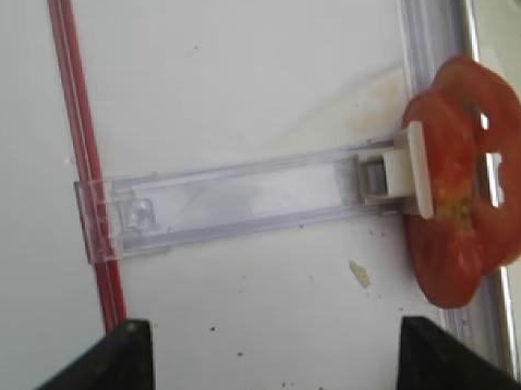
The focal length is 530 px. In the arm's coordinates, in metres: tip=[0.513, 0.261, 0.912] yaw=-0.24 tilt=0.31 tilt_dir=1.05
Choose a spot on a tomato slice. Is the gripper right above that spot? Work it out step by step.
Tomato slice: pixel (473, 236)
Going straight down, the gripper lands at: (246, 266)
Gap right in the picture ≈ 0.088 m
Gap up in the picture ≈ 0.018 m
Picture right, in the arm's axes = (cos(yaw), sin(yaw)) = (cos(-0.24), sin(-0.24)) = (0.971, -0.238)
Picture up, in the arm's axes = (-sin(yaw), cos(yaw)) = (0.238, 0.971)
Move = gap right · picture right + gap up · picture up = 0.088 · (0.971, -0.238) + 0.018 · (0.238, 0.971) = (0.090, -0.003) m
Goal = tip + move = (0.513, 0.261) + (0.090, -0.003) = (0.603, 0.258) m
Length of the move = √(0.090² + (-0.003)²) = 0.090 m
Lined up (within 0.02 m)? 0.090 ≥ 0.02, so no
